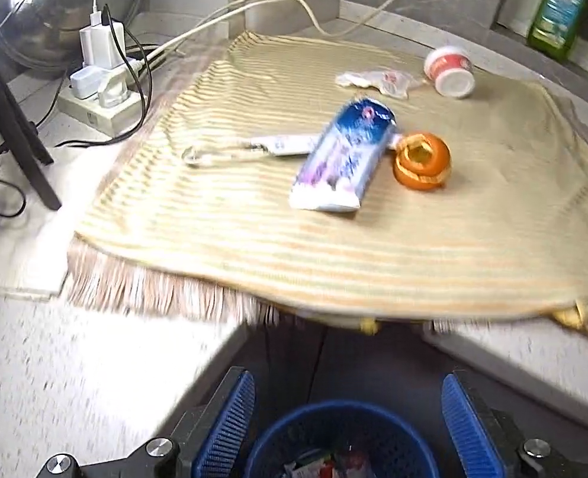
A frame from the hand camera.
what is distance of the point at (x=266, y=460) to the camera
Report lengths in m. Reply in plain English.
The z-distance from the camera to the point at (x=266, y=460) is 0.431 meters.

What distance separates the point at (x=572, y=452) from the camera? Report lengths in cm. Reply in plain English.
The point at (x=572, y=452) is at a depth of 27.7 centimeters.

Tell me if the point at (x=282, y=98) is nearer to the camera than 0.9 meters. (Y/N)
Y

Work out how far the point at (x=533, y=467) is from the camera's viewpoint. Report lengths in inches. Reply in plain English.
The point at (x=533, y=467) has a depth from the camera of 2.2 inches.

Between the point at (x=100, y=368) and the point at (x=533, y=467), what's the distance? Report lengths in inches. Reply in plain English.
The distance of the point at (x=100, y=368) from the point at (x=533, y=467) is about 9.6 inches.

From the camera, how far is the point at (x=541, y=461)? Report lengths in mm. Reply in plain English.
The point at (x=541, y=461) lies at roughly 56 millimeters from the camera.

